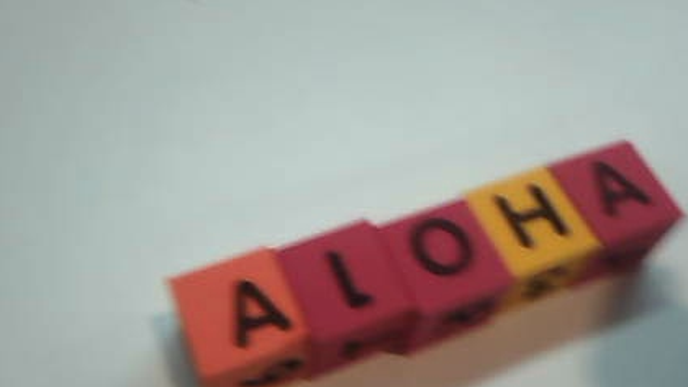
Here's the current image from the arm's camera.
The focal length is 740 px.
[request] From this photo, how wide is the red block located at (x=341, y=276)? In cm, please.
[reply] I'd put it at 4.8 centimeters.
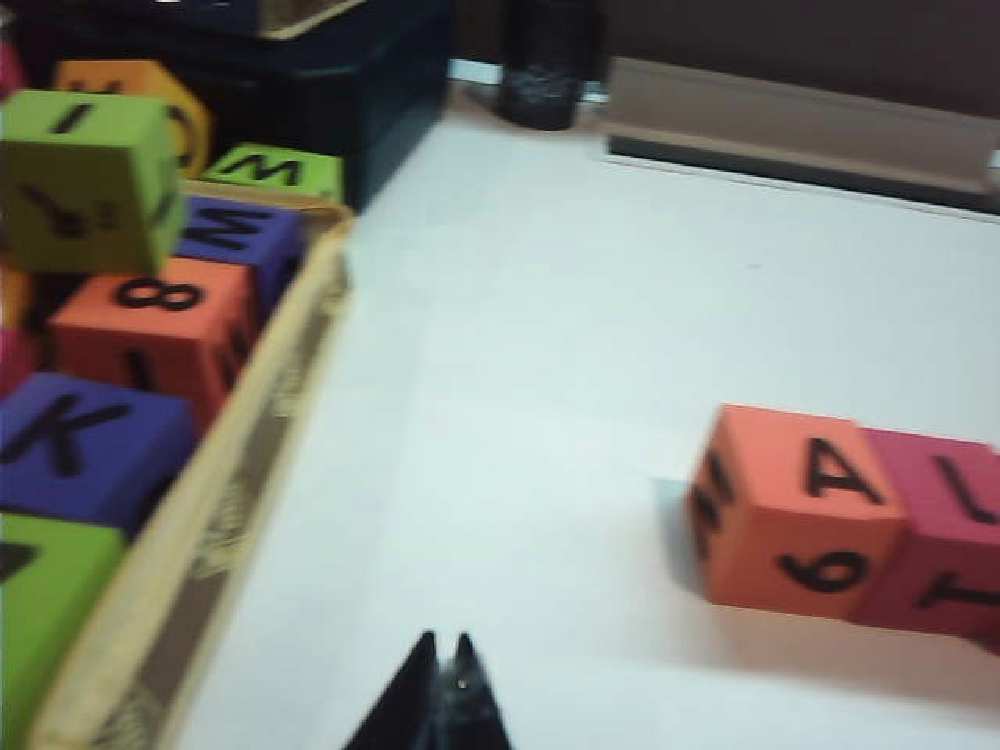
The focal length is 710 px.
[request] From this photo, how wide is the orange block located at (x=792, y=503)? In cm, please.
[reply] I'd put it at 7.8 centimeters.
